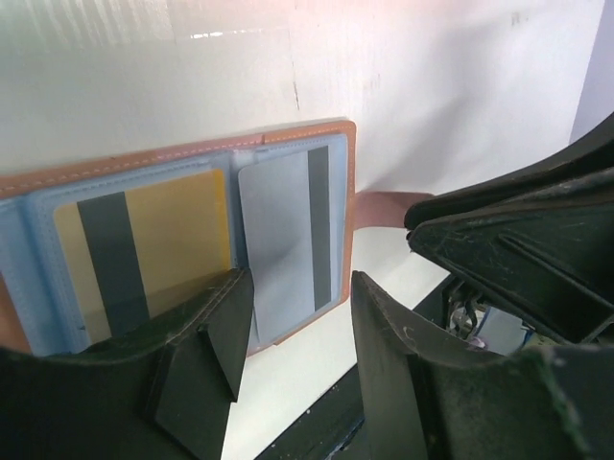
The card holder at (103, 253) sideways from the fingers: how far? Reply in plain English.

Estimate: 5.9 cm to the left.

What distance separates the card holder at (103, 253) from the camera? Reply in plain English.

Somewhere near 11.4 cm.

